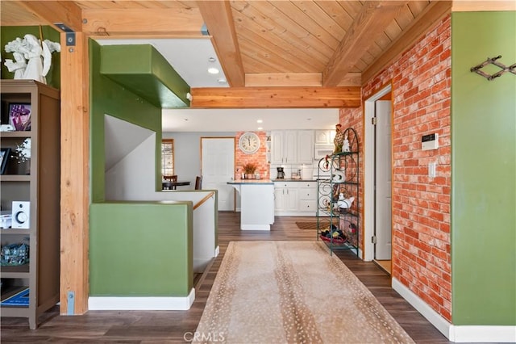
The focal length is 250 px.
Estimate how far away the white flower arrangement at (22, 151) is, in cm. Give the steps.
Opposite edges: (23, 139), (23, 162)
True size ≈ 18.5 cm
Apparent size = 162 - 139 = 23 px
Distance = focal length · true size / apparent size = 250 · 18.5 / 23 = 201.1 cm
